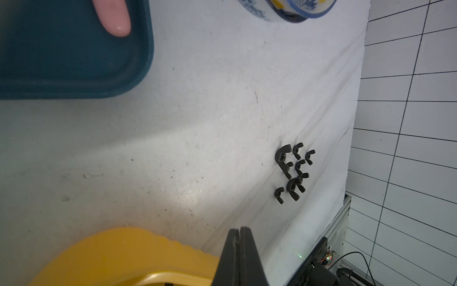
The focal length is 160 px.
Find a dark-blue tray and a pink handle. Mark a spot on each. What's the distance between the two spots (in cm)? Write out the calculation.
Dark-blue tray: at (74, 62), depth ≈ 8.8 cm
Pink handle: at (113, 17), depth ≈ 8.8 cm
Gap across the image ≈ 3.1 cm
Depth gap = 8.8 − 8.8 = 0.0 cm
Total distance = √(gap across the image² + depth gap²) = √(3.1² + 0.0²) = 3.1 cm
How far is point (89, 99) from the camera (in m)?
0.099
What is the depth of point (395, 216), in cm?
48.8
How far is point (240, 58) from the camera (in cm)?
16.5
